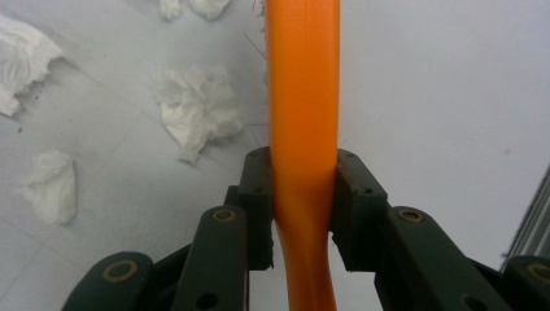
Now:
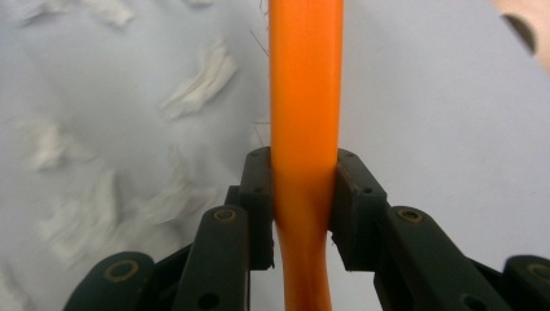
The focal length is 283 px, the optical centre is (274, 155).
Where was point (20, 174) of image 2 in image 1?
out of view
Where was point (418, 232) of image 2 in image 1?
on the gripper
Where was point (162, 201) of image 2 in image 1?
[60, 40]
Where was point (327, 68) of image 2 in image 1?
moved
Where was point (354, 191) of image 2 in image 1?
on the gripper
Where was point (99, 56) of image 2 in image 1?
out of view
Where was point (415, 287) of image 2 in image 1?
on the gripper
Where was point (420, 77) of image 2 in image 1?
out of view
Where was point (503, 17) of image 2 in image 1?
out of view
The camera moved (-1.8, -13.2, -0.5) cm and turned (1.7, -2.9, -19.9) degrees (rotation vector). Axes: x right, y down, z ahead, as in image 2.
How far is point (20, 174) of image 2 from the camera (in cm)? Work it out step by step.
In image 1: out of view, so can't triangulate
Estimated depth ≈ 17.6 cm
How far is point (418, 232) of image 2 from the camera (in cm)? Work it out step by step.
In image 1: it moves with the camera, so can't triangulate
Estimated depth ≈ 6.5 cm
